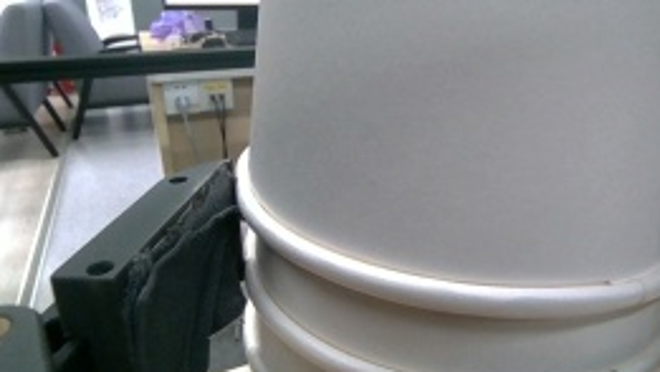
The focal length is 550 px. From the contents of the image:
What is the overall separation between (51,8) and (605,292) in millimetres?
3613

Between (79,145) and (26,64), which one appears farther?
(79,145)

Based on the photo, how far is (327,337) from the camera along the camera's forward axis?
0.069 m

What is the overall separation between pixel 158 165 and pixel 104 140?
0.642 meters

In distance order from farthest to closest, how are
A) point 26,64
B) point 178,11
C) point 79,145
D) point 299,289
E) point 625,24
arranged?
point 79,145
point 178,11
point 26,64
point 299,289
point 625,24

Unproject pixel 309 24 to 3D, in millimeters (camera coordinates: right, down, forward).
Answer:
(-2, -18, 61)

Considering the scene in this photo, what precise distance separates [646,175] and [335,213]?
0.035 m

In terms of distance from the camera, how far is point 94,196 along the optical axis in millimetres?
2565

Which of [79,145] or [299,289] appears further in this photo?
[79,145]

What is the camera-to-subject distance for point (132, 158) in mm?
3028

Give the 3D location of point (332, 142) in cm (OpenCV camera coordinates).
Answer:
(0.1, -0.5, 6.2)

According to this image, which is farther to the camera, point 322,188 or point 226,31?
point 226,31

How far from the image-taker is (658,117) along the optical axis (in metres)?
0.054

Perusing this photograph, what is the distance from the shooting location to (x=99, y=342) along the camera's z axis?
71 millimetres

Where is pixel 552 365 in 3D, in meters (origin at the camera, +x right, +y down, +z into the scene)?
(0.025, 0.021, 0.060)

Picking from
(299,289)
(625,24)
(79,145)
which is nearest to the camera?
(625,24)

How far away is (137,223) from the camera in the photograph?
8.0 centimetres

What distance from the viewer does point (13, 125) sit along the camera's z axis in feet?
9.821

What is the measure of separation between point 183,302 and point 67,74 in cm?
106.7

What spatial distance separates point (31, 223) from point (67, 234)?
19.6 cm

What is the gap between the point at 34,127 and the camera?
3044 millimetres

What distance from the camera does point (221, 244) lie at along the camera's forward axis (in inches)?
3.61
